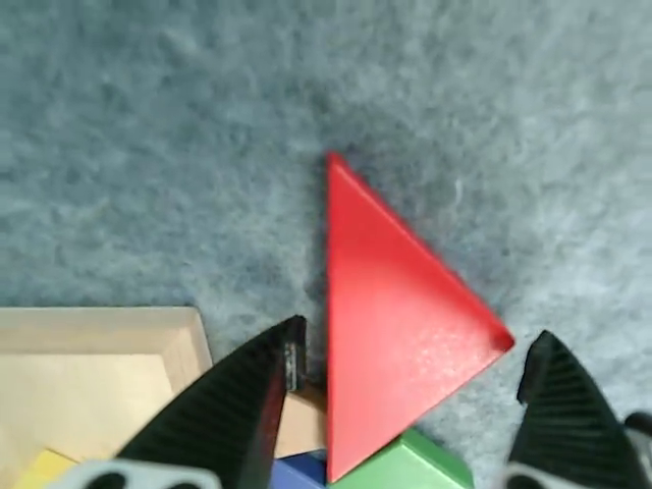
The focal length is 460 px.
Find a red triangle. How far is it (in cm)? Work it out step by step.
Pixel: (411, 333)
Edge pixels: (329, 317), (498, 318)
Apparent size = √((498 − 329)² + (318 − 317)²) = 169 px
Physical size ≈ 4.1 cm
Distance = focal length × physical size / apparent size = 460 × 4.1 / 169 = 11.2 cm
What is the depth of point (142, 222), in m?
0.114
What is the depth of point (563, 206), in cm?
10.7
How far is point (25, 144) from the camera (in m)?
0.105
